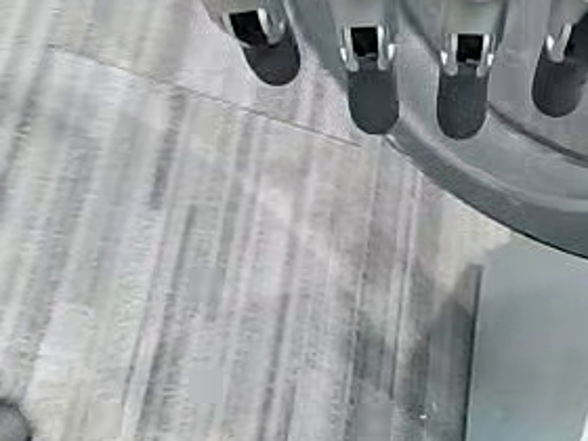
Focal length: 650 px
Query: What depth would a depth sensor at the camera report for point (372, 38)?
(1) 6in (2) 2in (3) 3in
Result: 1
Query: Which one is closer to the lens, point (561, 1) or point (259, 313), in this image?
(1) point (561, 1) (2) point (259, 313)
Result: 1
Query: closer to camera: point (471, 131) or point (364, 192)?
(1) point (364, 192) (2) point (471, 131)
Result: 2
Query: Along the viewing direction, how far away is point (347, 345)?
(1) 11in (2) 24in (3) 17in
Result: 2
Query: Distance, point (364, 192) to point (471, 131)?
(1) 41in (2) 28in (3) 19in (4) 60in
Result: 3
